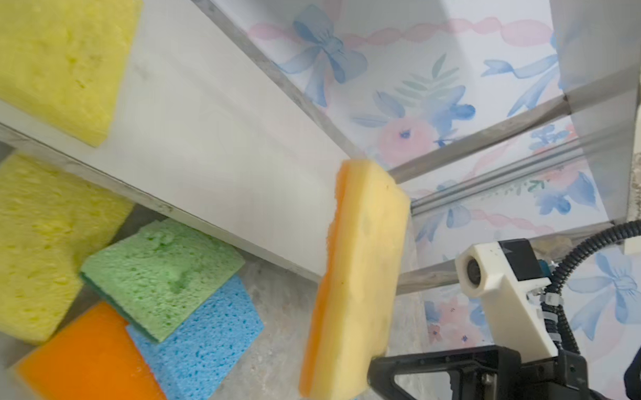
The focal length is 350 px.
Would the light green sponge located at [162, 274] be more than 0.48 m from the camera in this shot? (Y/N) N
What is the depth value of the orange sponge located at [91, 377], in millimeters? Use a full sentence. From where the picture was taken, the orange sponge located at [91, 377] is about 217 mm away.
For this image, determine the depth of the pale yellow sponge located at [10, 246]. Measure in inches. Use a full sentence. In this image, the depth of the pale yellow sponge located at [10, 246] is roughly 8.4 in.
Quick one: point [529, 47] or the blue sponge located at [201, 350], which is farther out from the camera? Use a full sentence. Measured from the camera, the farther of the blue sponge located at [201, 350] and point [529, 47] is point [529, 47].
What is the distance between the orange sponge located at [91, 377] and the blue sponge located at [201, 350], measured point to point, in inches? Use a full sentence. Taking depth into account, the orange sponge located at [91, 377] and the blue sponge located at [201, 350] are 2.9 in apart.
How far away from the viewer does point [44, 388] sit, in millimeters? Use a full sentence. From the viewpoint of this photo, point [44, 388] is 198 mm away.
